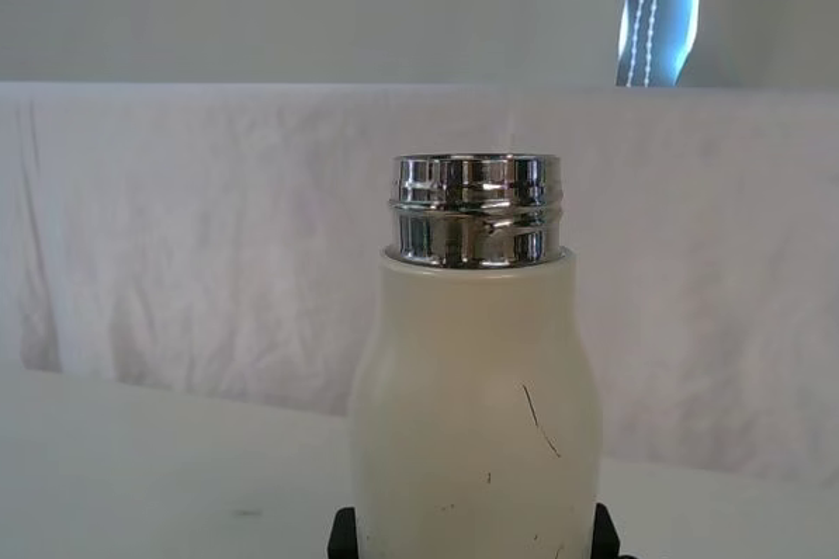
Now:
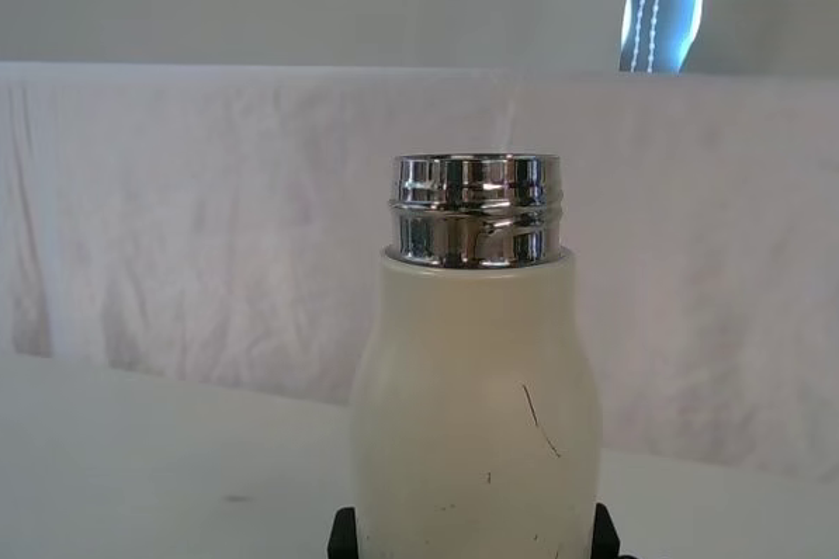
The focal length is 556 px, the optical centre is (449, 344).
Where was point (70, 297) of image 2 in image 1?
[78, 311]
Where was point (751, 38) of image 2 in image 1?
[746, 48]
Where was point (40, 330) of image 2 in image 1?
[48, 345]
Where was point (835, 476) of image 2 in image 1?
[835, 481]
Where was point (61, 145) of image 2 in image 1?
[68, 163]
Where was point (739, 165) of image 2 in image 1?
[736, 176]
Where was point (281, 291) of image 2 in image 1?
[286, 304]
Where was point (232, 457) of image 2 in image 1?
[240, 470]
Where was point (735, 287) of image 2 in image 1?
[734, 296]
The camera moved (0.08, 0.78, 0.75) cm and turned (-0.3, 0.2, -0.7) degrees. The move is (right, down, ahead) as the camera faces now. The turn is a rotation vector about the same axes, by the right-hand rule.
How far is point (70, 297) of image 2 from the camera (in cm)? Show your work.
In image 1: (78, 311)
Lens distortion: small
Corrected for the turn = (78, 311) rotated by (0.3, -0.2, 0.7) degrees = (76, 303)
Disparity in x = 76 - 70 = 6 px, too small to triangulate
Depth by eye ≈ 65.7 cm
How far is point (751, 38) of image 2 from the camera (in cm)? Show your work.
In image 1: (746, 48)
Lens distortion: small
Corrected for the turn = (746, 48) rotated by (0.3, -0.2, 0.7) degrees = (748, 48)
Disparity in y = 48 - 38 = 10 px
Pixels from centre = 48 - 344 = -296 px
Depth = (focal length × move down - pixels from centre × move ahead) / disparity = (556 × 0.78 - (-296) × 0.75) / 10 = (433.68 - (-222)) / 10 = 655.68 / 10 = 65.6 cm
